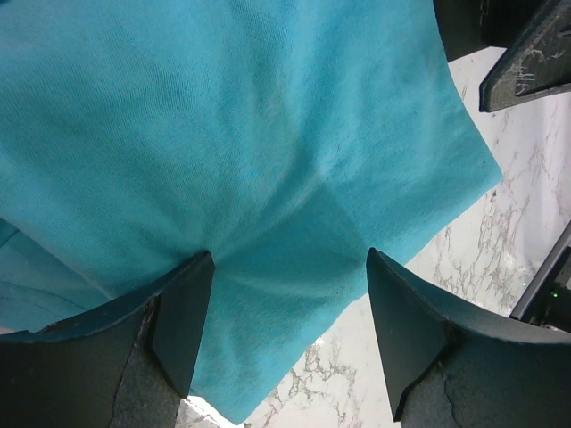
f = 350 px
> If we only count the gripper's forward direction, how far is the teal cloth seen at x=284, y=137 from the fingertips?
1.3 in forward.
